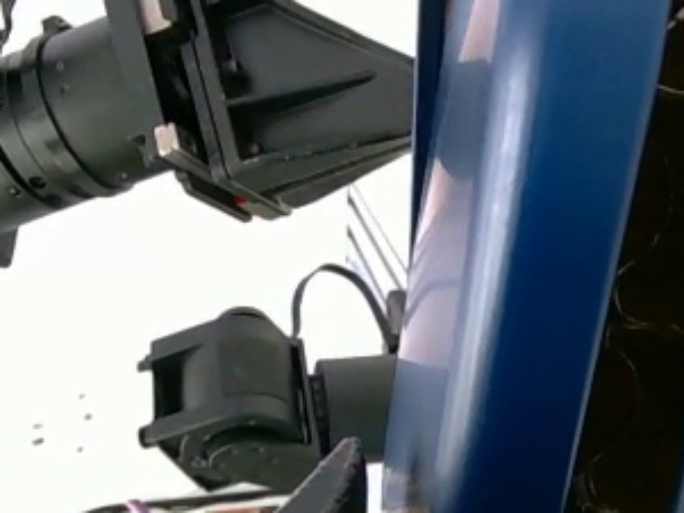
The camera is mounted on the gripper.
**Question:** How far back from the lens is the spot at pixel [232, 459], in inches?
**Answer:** Approximately 18.0 inches.

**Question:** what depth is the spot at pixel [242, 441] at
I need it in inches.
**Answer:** Depth: 17.8 inches.

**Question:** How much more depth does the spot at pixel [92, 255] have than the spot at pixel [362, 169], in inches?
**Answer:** The gap is 17.8 inches.

